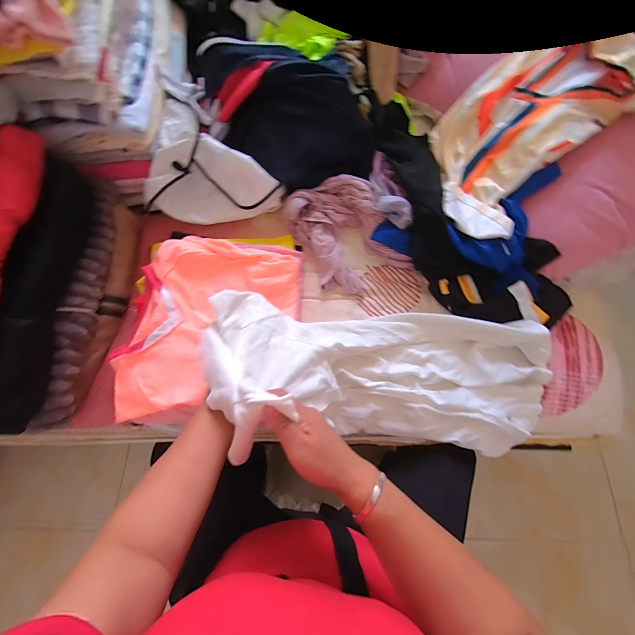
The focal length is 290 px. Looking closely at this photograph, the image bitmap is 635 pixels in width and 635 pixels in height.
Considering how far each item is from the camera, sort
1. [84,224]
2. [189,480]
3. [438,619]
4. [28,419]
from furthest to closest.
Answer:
[84,224] > [28,419] > [189,480] > [438,619]

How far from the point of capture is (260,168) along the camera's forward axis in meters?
0.581

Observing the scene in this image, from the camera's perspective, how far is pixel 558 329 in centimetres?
57.4

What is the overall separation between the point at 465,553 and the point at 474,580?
2.0 cm

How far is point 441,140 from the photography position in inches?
25.92

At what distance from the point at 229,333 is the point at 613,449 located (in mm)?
1273

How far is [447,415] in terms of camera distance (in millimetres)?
514

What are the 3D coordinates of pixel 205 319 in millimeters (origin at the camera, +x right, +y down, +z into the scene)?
(-223, 4, 571)

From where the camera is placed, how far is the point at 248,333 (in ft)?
1.499

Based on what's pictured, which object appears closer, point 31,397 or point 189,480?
point 189,480

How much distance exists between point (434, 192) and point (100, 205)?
65.0cm

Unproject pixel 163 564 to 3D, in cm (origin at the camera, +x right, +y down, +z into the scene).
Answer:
(-15.1, 24.1, 27.9)

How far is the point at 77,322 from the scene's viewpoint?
508mm

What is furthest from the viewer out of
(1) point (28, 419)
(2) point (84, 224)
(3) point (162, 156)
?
(3) point (162, 156)

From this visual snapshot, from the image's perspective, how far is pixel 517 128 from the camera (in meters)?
0.553

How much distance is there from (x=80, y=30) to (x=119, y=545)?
2.330 feet

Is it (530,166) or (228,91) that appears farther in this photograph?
(228,91)

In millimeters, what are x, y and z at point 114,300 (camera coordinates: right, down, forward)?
(-415, -35, 583)

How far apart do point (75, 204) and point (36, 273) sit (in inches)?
5.75

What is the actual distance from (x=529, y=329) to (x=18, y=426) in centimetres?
86.5

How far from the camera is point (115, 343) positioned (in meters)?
0.594

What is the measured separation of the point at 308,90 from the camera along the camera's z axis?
56.0 centimetres
